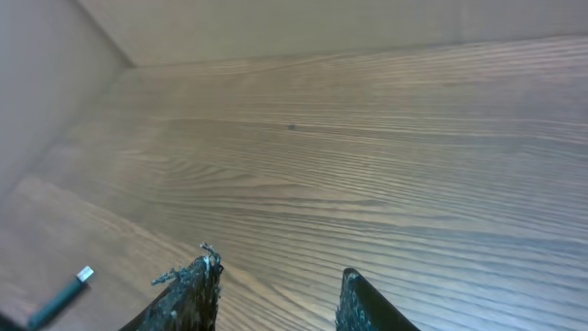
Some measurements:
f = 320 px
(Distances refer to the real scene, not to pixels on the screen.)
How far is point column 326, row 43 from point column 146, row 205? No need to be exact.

Approx. 39 centimetres

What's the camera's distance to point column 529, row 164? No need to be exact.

Approx. 29 centimetres

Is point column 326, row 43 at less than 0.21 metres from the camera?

No

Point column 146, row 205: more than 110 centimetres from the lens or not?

No

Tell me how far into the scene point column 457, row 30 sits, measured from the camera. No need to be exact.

Approx. 41 centimetres

